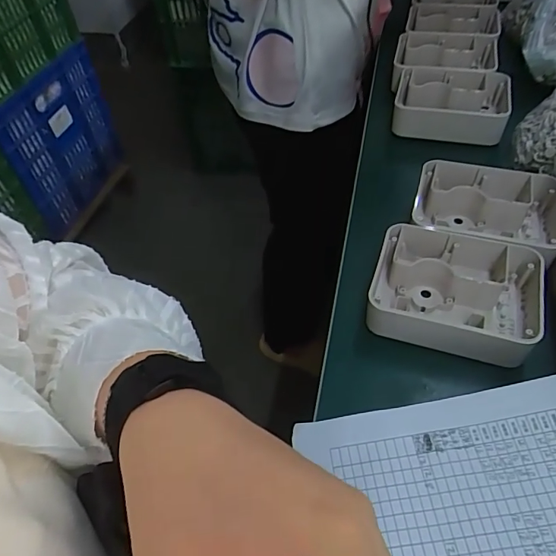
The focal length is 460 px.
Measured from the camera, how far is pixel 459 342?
0.355m

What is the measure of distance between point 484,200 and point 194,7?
119.6 cm

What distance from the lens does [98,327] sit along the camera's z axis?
0.259 meters

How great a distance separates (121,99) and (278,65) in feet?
4.323

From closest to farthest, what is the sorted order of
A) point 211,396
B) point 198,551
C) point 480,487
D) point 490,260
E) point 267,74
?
point 198,551 → point 211,396 → point 480,487 → point 490,260 → point 267,74

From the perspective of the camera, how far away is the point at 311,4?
556mm

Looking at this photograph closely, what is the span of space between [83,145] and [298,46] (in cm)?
106.4

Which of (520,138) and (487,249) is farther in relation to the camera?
(520,138)

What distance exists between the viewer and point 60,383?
253 mm

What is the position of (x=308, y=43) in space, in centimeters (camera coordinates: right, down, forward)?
(3.8, -28.8, 56.3)

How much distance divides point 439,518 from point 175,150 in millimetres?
1717

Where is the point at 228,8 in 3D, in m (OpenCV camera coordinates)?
(-0.064, -0.344, 0.585)

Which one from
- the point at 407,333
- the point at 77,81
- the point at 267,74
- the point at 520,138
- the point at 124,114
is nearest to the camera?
the point at 407,333

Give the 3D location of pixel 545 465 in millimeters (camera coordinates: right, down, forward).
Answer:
(155, 109, 265)

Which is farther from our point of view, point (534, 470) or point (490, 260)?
point (490, 260)

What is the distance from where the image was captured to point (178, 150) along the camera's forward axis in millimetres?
1777

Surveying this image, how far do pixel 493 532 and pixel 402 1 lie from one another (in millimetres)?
933

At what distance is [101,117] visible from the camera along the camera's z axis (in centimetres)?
149.6

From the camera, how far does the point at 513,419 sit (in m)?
0.282

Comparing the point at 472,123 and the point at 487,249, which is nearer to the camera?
the point at 487,249

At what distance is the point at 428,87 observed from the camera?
562 mm

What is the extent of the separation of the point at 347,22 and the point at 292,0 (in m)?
0.073

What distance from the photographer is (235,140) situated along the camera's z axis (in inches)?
65.95
